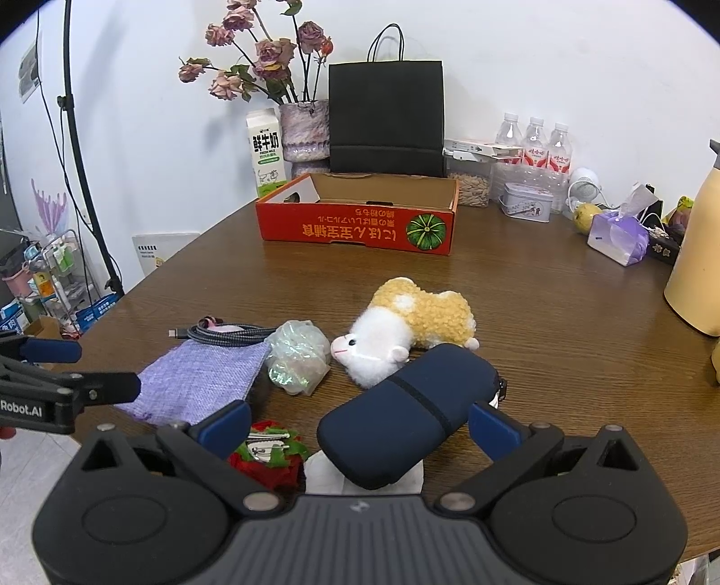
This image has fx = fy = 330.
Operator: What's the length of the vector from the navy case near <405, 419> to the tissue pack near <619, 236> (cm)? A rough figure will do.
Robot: 56 centimetres
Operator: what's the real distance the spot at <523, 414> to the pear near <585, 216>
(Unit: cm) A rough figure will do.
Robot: 52 centimetres
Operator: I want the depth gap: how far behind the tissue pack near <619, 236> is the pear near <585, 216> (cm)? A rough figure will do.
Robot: 8 centimetres
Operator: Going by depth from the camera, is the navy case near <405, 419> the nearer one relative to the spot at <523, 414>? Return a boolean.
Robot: true
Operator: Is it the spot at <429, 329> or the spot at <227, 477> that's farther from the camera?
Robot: the spot at <429, 329>
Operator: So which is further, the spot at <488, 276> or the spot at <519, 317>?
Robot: the spot at <488, 276>
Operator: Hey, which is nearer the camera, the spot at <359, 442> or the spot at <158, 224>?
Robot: the spot at <359, 442>
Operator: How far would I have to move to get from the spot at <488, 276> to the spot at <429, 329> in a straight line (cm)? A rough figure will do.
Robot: 20 centimetres
